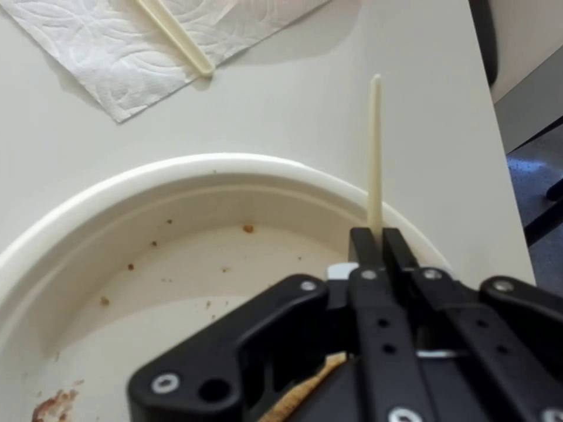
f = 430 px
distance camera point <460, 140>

About 274 millimeters.

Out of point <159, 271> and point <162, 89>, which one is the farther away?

Point <162, 89>.

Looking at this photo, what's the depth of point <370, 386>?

About 75 millimeters.

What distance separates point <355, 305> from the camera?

About 105 millimeters.

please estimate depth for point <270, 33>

About 265 millimeters.

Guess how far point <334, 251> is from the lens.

About 210 millimeters.

